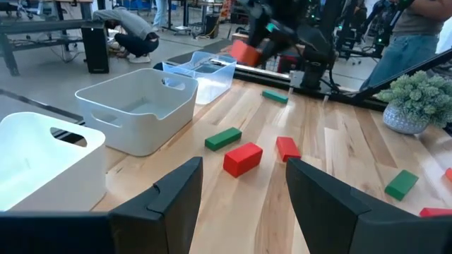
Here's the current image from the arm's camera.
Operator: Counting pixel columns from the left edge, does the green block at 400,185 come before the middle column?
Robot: No.
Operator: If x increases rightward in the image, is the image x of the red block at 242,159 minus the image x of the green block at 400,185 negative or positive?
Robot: Negative.
